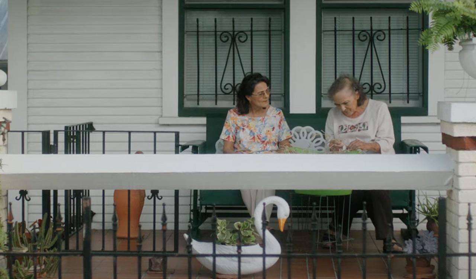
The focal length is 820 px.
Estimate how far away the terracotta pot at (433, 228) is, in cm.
610.2
